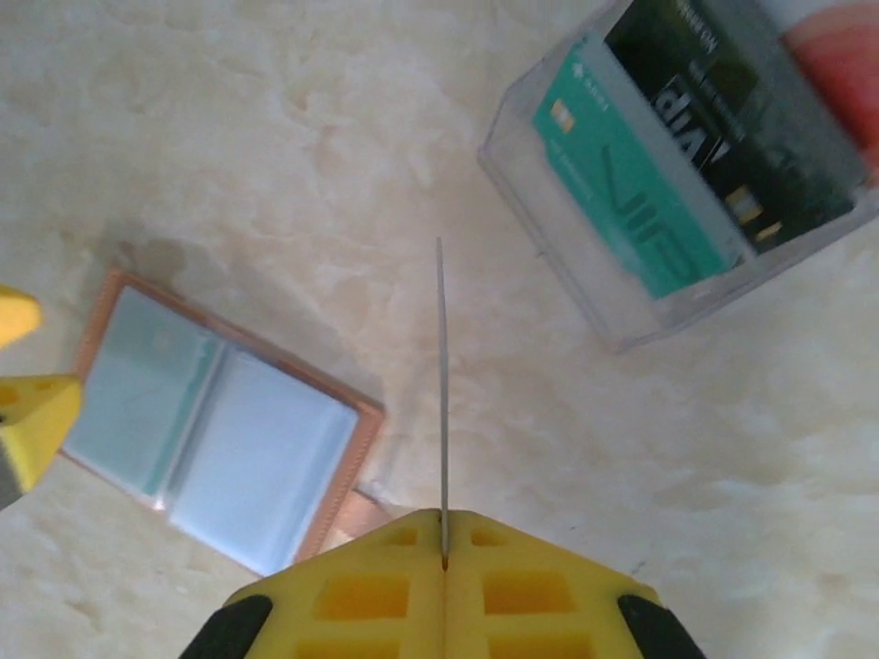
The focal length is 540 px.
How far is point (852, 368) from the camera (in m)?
0.21
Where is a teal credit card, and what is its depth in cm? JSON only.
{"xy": [599, 158], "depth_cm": 19.1}
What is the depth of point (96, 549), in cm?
28.5
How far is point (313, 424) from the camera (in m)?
0.25
